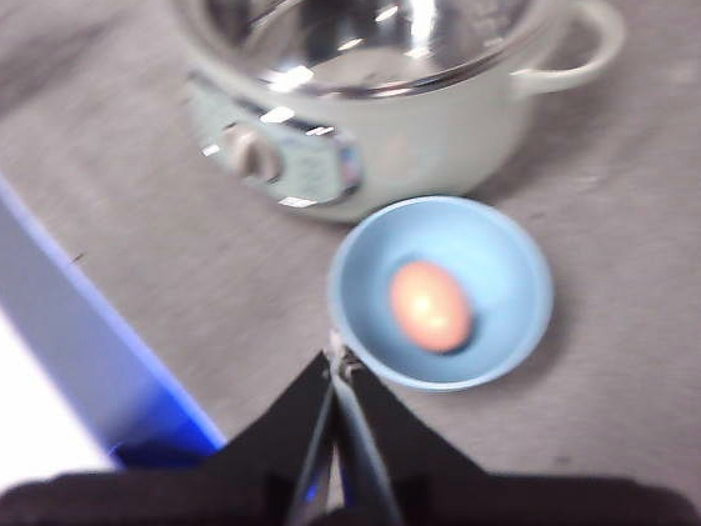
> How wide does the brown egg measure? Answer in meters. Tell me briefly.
Roughly 0.043 m.
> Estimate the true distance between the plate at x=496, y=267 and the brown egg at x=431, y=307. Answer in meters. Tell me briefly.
Just about 0.055 m.
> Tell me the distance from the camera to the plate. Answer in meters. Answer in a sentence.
The camera is 0.357 m from the plate.
